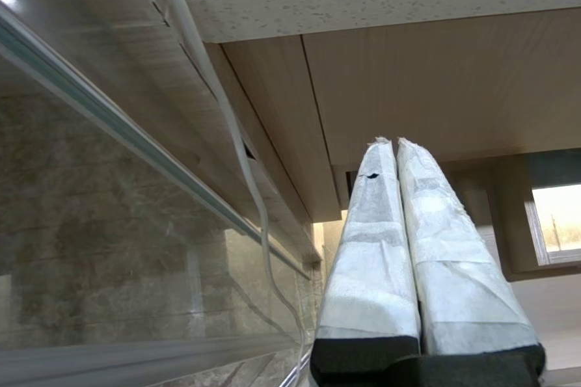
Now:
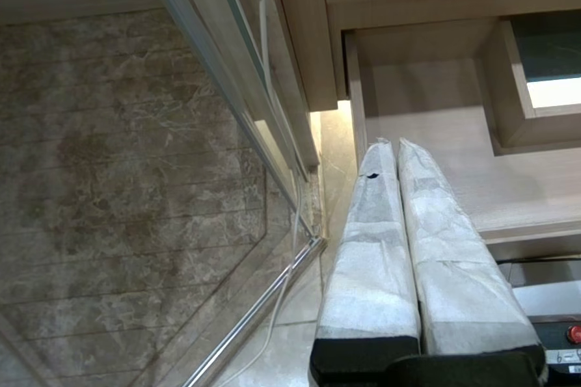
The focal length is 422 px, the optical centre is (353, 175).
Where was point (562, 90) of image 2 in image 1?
[575, 204]
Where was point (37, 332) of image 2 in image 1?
out of view
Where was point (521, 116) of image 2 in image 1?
[535, 258]
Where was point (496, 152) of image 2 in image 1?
[507, 277]
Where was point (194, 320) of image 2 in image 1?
out of view
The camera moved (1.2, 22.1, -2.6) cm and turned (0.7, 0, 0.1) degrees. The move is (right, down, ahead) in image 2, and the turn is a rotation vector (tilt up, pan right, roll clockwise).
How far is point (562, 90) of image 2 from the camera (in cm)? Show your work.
Match in image 1: (575, 204)
Lens distortion: small
Corrected for the turn = (575, 204) rotated by (-0.7, 0, -0.1) degrees = (575, 209)
Parallax in y = 209 - 90 = 119 px
Pixels from centre = 209 - 175 = 34 px
Depth = (focal length * move down - pixels from centre * move ahead) / parallax = (422 * 22.1 - 34 * (-2.6)) / 119 = (9326.2 - (-88.4)) / 119 = 9414.6 / 119 = 79.1 cm
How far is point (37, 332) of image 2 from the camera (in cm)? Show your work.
Match in image 1: out of view, so can't triangulate
Depth ≈ 86.5 cm
